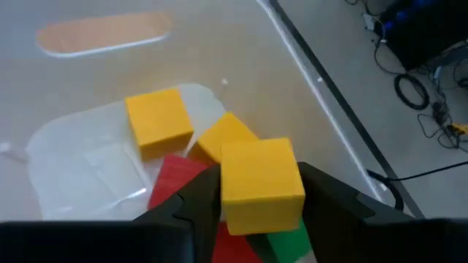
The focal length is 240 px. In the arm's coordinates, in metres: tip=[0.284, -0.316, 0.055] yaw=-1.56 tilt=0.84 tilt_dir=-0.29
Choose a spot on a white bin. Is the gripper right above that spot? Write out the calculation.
White bin: pixel (224, 50)
Spot straight below the gripper: (258, 172)
Error right in the image ≈ -0.016 m
Error up in the image ≈ 0.074 m
Image right, in the arm's axes = (cos(yaw), sin(yaw)) = (cos(-1.56), sin(-1.56)) = (0.011, -1.000)
Image up, in the arm's axes = (-sin(yaw), cos(yaw)) = (1.000, 0.011)
Move = error right × image right + error up × image up = -0.016 × (0.011, -1.000) + 0.074 × (1.000, 0.011) = (0.074, 0.017) m
New position = tip + move = (0.284, -0.316) + (0.074, 0.017) = (0.358, -0.299) m
Length of the move = √(0.074² + 0.017²) = 0.076 m
Lined up (within 0.02 m)? 0.076 ≥ 0.02, so no
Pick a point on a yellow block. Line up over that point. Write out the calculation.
Yellow block: pixel (262, 188)
Spot straight below the gripper: (258, 172)
Error right in the image ≈ -0.007 m
Error up in the image ≈ -0.012 m
Image right, in the arm's axes = (cos(yaw), sin(yaw)) = (cos(-1.56), sin(-1.56)) = (0.011, -1.000)
Image up, in the arm's axes = (-sin(yaw), cos(yaw)) = (1.000, 0.011)
Move = error right × image right + error up × image up = -0.007 × (0.011, -1.000) + (-0.012) × (1.000, 0.011) = (-0.012, 0.007) m
New position = tip + move = (0.284, -0.316) + (-0.012, 0.007) = (0.272, -0.309) m
Length of the move = √((-0.012)² + 0.007²) = 0.014 m
Lined up to begin with (within 0.02 m)? 0.014 < 0.02, so yes
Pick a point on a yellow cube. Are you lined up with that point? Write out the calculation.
Yellow cube: pixel (229, 131)
Spot straight below the gripper: (258, 172)
Error right in the image ≈ -0.007 m
Error up in the image ≈ 0.030 m
Image right, in the arm's axes = (cos(yaw), sin(yaw)) = (cos(-1.56), sin(-1.56)) = (0.011, -1.000)
Image up, in the arm's axes = (-sin(yaw), cos(yaw)) = (1.000, 0.011)
Move = error right × image right + error up × image up = -0.007 × (0.011, -1.000) + 0.030 × (1.000, 0.011) = (0.030, 0.007) m
New position = tip + move = (0.284, -0.316) + (0.030, 0.007) = (0.314, -0.309) m
Length of the move = √(0.030² + 0.007²) = 0.031 m
Lined up (within 0.02 m)? 0.031 ≥ 0.02, so no
